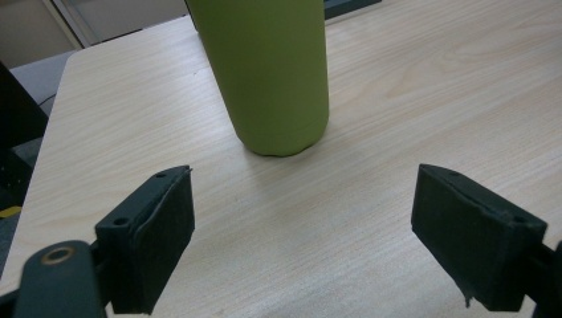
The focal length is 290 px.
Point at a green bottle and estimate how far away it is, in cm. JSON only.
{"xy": [263, 36], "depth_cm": 14.2}
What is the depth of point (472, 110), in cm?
20.3
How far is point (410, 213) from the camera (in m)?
0.15
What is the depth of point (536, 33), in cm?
25.9
